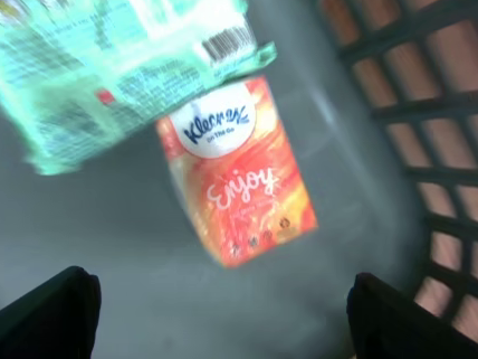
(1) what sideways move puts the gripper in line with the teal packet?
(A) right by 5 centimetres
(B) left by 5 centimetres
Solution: (B)
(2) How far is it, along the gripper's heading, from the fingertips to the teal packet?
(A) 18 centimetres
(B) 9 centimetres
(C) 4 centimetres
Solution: (B)
